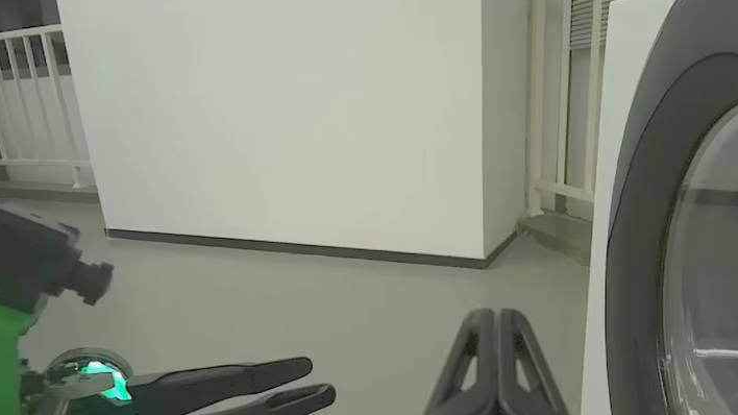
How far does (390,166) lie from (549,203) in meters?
0.58

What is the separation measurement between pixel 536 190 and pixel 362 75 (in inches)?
28.24

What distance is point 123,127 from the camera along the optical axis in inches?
79.91

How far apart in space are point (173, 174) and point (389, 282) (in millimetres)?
947

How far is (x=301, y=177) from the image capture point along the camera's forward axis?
1816 mm

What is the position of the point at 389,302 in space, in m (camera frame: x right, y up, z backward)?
(0.054, -0.255, -1.370)

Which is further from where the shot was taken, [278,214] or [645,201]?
[278,214]

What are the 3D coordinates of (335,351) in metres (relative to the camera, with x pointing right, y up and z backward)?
(-0.071, -0.314, -1.130)

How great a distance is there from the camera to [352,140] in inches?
67.49

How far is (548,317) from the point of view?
3.877 feet

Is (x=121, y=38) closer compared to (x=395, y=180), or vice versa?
(x=395, y=180)

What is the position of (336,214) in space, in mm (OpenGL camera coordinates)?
(-104, -26, -1792)

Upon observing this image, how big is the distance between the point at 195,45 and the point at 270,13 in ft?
0.96

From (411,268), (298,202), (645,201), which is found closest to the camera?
(645,201)

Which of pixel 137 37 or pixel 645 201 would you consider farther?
pixel 137 37

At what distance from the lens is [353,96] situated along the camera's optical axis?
169.2 cm

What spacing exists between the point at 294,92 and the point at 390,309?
82.5 centimetres

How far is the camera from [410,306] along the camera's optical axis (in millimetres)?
1331

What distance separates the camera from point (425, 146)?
1.60m

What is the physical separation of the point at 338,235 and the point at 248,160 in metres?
0.40

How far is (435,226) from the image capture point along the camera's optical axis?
165.4cm

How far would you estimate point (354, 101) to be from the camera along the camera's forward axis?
169.1 cm

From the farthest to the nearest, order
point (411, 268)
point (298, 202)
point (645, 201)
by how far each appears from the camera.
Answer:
point (298, 202), point (411, 268), point (645, 201)
